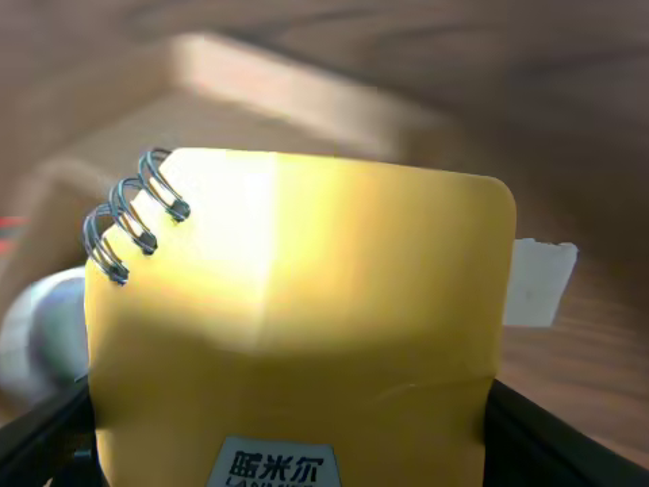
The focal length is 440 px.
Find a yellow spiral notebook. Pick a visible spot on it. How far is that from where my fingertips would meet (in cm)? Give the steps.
Where the fingertips would meet: at (285, 402), depth ~ 9.5 cm
Yellow spiral notebook: at (298, 325), depth ~ 7.7 cm
Ahead = object depth - fingertip depth = 7.7 - 9.5 = -1.8 cm
Right of the fingertips ~ 0.2 cm
Down from the fingertips ~ -2.0 cm
Distance = sqrt(ahead**2 + right**2 + down**2) = sqrt((-1.8)**2 + 0.2**2 + (-2.0)**2) = 2.7 cm
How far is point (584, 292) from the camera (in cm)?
28.4
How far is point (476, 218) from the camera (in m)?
0.081
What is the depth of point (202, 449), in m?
0.080
